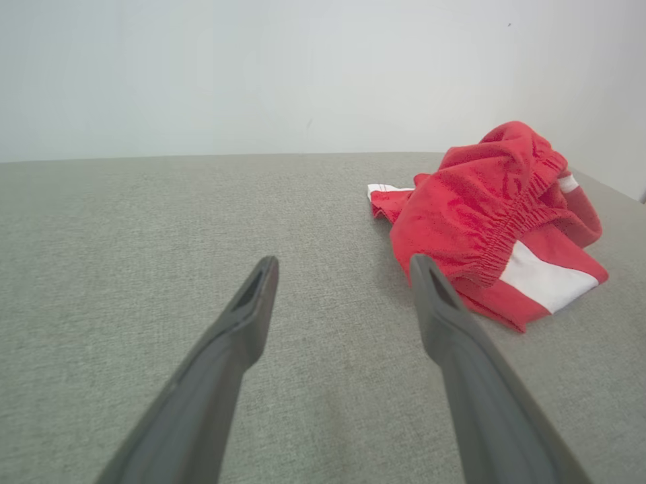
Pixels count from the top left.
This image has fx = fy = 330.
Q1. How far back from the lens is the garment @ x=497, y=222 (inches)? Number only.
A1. 7.9

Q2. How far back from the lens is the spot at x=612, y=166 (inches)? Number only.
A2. 36.8

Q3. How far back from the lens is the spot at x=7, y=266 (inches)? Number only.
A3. 8.9

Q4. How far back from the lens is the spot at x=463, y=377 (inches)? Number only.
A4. 2.6

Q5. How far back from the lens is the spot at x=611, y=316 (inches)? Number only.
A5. 9.8

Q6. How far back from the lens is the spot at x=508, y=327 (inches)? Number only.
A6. 8.9

